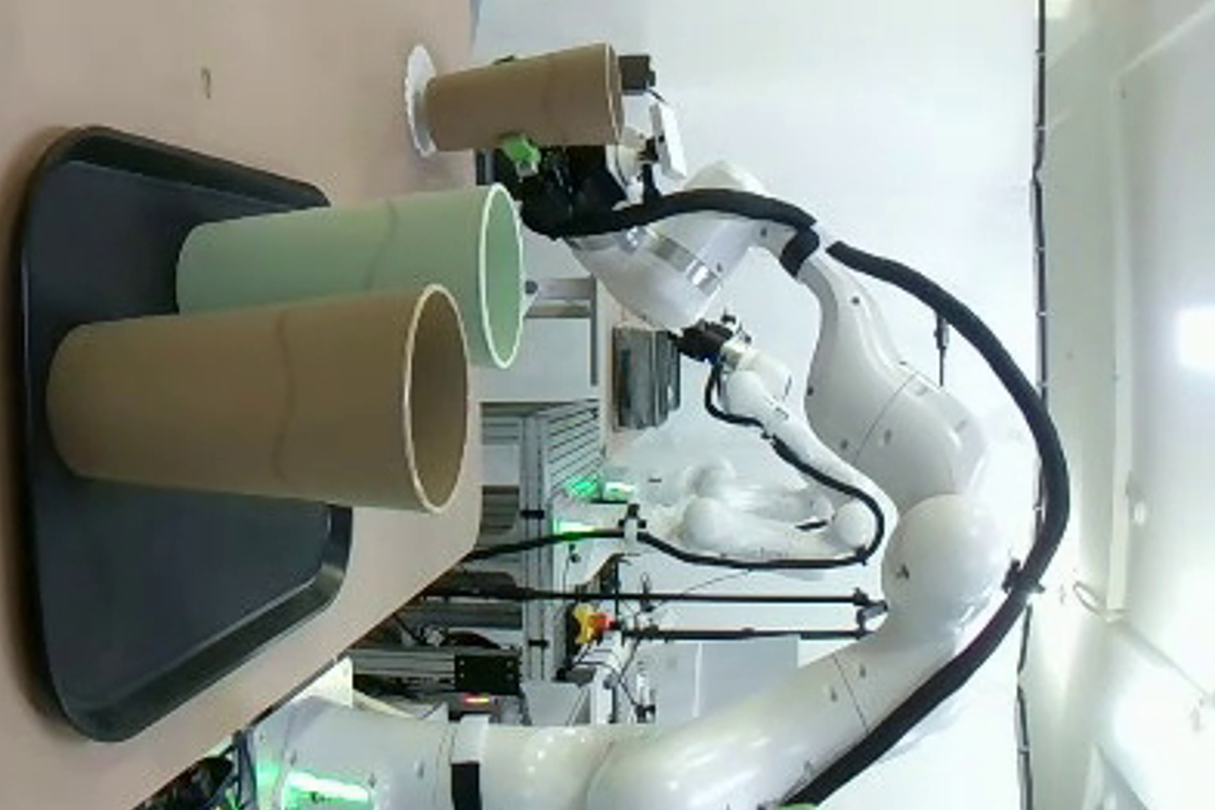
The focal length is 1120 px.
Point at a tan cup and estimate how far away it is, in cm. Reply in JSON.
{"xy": [326, 403], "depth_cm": 38.3}
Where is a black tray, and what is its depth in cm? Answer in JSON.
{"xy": [156, 588], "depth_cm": 51.2}
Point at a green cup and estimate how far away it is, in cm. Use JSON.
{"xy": [459, 236], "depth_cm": 47.6}
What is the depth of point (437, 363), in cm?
44.3
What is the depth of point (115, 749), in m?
0.48
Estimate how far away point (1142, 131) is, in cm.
332.5
